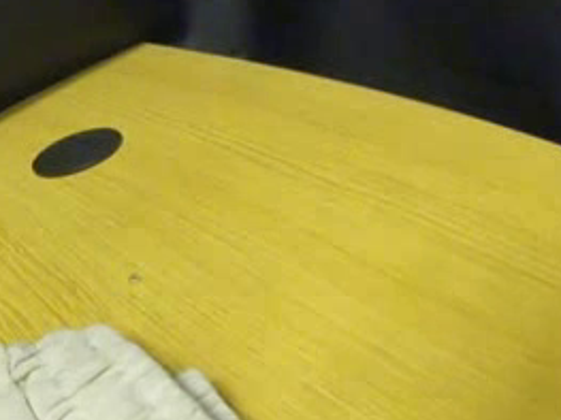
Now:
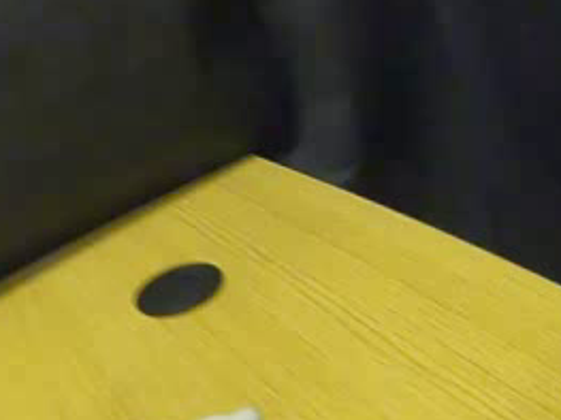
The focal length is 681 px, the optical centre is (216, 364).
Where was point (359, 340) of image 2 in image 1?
[271, 185]
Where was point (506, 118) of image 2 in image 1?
[409, 6]
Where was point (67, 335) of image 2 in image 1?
out of view
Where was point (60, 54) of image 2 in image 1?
out of view
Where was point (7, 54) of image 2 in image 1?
out of view
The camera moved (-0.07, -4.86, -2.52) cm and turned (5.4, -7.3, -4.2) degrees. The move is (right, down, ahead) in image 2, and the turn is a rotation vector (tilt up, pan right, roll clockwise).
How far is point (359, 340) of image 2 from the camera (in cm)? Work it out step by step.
Same point in image 1: (271, 185)
Lens distortion: too large to triangulate
Depth ≈ 33.7 cm
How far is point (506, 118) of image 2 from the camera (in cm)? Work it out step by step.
Same point in image 1: (409, 6)
Lens distortion: too large to triangulate
Depth ≈ 58.2 cm
